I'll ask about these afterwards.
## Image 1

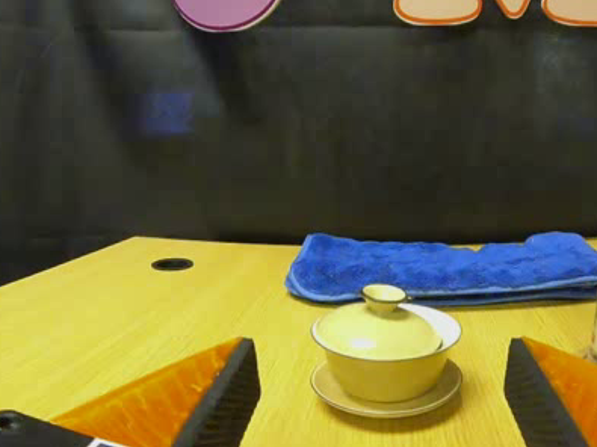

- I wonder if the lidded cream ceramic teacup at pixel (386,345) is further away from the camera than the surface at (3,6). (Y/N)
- N.
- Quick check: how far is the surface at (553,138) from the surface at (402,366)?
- Roughly 47.4 cm.
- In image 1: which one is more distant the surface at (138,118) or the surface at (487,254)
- The surface at (138,118).
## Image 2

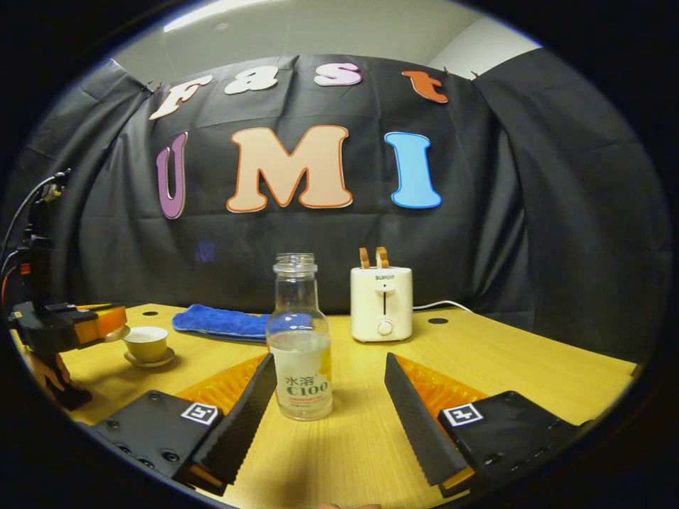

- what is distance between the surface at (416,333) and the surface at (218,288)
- Roughly 59.4 cm.
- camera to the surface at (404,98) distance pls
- Roughly 64.3 cm.
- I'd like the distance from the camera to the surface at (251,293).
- Roughly 64.0 cm.
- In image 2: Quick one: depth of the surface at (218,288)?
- Roughly 63.6 cm.
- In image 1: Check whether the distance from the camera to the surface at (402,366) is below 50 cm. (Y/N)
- Y.
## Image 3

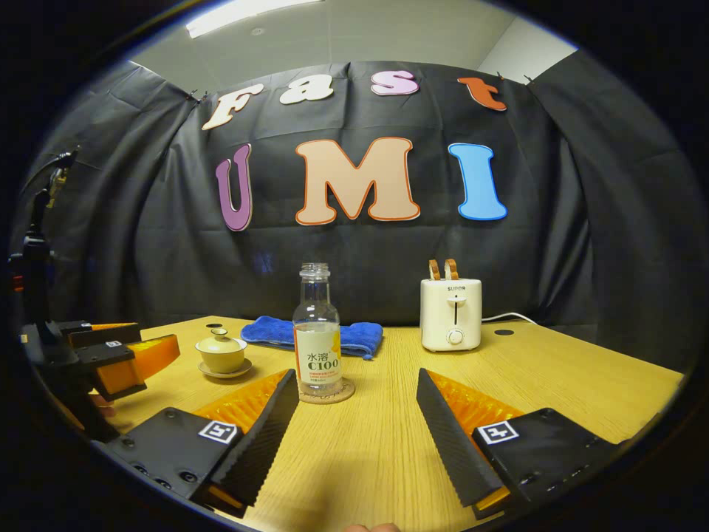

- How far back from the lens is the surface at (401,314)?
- Roughly 67.7 cm.
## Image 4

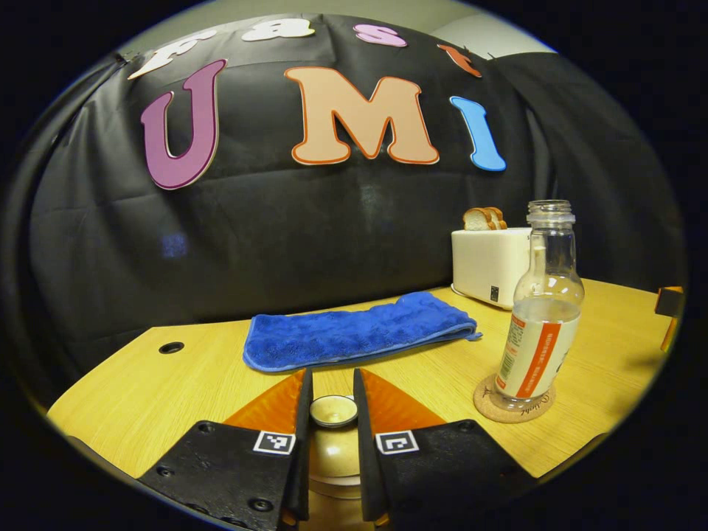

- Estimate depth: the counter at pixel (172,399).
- Roughly 17.2 cm.
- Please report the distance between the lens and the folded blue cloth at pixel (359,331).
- Roughly 30.3 cm.
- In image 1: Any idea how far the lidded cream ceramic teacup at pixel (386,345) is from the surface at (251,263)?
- Roughly 38.1 cm.
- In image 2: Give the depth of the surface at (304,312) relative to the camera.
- Roughly 19.7 cm.
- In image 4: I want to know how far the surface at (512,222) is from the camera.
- Roughly 57.6 cm.
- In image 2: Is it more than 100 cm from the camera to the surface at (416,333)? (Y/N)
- N.
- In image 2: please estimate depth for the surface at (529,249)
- Roughly 58.0 cm.
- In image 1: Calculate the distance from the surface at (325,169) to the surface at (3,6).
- Roughly 59.8 cm.
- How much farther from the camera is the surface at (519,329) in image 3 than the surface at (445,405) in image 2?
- 45.6 cm.
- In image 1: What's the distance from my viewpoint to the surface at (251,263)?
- Roughly 61.7 cm.
